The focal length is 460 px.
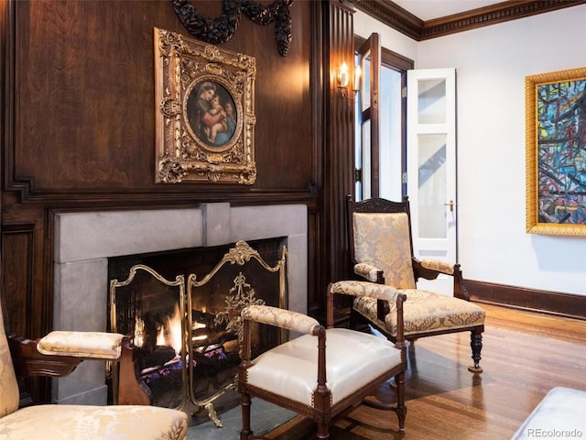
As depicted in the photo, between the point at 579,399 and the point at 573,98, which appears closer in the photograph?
the point at 579,399

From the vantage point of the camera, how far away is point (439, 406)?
2.39 m

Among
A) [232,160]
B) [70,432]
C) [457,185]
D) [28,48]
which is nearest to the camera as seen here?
[70,432]

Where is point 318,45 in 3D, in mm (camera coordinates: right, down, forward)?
(172, -1194, 3123)

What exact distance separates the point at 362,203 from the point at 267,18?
1.36 metres

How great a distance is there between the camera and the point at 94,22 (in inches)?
77.9

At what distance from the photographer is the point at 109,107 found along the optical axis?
2.03m

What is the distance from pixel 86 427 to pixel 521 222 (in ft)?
13.6

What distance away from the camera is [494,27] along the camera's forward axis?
4430mm

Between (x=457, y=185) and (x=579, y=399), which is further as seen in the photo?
(x=457, y=185)

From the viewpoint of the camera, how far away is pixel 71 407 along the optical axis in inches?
54.7

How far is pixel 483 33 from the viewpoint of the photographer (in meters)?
4.50

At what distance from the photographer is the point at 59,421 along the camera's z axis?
1.28 m

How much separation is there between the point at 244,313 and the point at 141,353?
57 centimetres

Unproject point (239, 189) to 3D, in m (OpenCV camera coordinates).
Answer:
(-0.31, -0.18, 2.62)

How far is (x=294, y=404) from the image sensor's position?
178 centimetres

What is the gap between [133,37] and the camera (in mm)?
2109

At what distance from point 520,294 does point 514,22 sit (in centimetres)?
258

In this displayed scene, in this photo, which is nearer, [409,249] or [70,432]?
[70,432]

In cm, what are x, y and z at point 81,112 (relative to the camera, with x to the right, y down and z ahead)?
(-90, -46, 194)

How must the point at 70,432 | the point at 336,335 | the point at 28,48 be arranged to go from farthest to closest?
the point at 336,335 > the point at 28,48 > the point at 70,432

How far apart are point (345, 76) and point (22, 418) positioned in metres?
2.76

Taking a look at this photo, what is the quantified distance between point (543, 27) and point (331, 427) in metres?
3.98
